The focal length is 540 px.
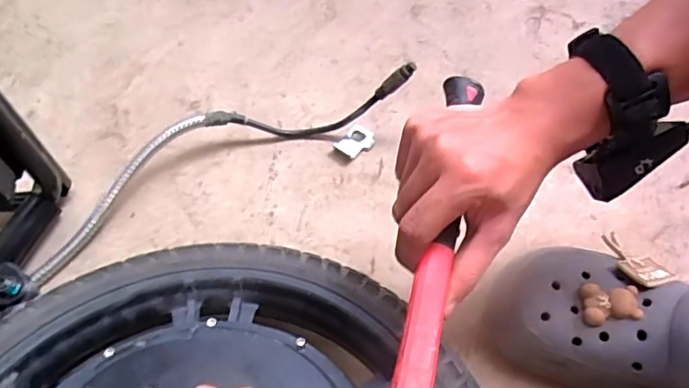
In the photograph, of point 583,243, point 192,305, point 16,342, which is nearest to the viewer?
point 16,342

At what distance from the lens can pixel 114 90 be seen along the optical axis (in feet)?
1.952

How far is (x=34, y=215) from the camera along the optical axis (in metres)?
0.500

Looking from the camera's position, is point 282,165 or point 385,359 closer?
point 385,359

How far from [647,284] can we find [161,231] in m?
0.428

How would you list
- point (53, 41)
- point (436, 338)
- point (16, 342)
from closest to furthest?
point (436, 338) → point (16, 342) → point (53, 41)

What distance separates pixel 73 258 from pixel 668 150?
500 millimetres

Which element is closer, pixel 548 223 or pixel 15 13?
pixel 548 223

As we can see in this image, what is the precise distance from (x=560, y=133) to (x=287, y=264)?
22.6cm

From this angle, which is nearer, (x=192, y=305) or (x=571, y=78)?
(x=571, y=78)

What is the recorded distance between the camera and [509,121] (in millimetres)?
322

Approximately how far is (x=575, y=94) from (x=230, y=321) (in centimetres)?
28.4

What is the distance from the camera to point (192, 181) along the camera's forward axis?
546 millimetres

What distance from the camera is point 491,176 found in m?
0.292

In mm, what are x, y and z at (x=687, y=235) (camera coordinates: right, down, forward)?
(328, 39, 504)

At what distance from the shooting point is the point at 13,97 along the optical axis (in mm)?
588

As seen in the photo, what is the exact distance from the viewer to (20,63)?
23.95 inches

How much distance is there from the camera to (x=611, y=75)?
0.307 m

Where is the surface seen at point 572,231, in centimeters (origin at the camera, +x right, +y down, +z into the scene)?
(21.9, 3.6, 51.1)

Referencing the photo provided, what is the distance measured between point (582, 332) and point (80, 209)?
46.7 centimetres

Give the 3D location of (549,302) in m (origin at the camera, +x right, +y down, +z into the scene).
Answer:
(0.165, 0.088, 0.430)

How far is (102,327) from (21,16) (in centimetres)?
43.5

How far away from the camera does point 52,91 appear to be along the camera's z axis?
59.2cm
